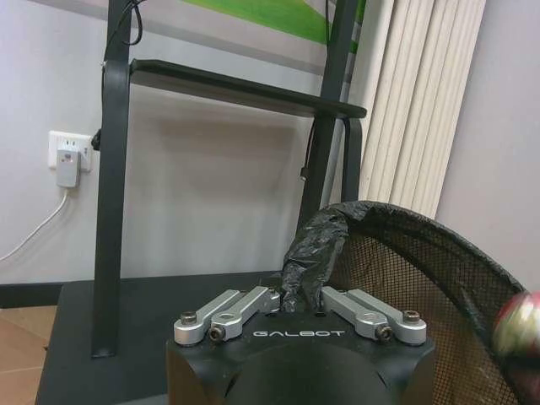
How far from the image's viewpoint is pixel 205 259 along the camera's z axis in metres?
0.98

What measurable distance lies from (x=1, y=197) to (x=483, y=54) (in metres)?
1.36

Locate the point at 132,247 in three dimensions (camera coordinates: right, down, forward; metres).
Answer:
(-0.372, 0.108, 0.884)

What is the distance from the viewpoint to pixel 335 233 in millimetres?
227

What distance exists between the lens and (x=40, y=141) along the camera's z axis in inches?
29.36

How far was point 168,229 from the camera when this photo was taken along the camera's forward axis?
35.94 inches

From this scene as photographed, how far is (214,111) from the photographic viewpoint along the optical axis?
2.890 feet

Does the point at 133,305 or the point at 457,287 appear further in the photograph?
the point at 133,305

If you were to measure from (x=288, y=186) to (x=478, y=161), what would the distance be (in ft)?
1.93

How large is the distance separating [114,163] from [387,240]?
47.1 centimetres

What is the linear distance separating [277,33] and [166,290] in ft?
2.43

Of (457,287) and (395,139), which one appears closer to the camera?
(457,287)

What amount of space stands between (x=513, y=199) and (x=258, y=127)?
0.74 m

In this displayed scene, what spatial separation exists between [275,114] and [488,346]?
802 mm

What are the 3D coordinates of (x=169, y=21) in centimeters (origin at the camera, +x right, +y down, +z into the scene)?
(-24.4, -44.5, 78.7)

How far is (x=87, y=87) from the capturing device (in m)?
0.75

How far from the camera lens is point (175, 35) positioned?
80.0cm

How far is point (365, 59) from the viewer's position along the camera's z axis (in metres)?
0.91

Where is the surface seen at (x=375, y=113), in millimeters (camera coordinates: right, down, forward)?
(291, -261, 918)

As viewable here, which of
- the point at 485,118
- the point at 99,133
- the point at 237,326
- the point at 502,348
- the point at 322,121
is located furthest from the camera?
the point at 485,118

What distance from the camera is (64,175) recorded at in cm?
75.2

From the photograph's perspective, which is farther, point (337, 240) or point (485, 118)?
point (485, 118)

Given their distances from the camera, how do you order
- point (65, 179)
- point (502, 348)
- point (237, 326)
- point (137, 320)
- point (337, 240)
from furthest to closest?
point (65, 179) → point (137, 320) → point (502, 348) → point (337, 240) → point (237, 326)
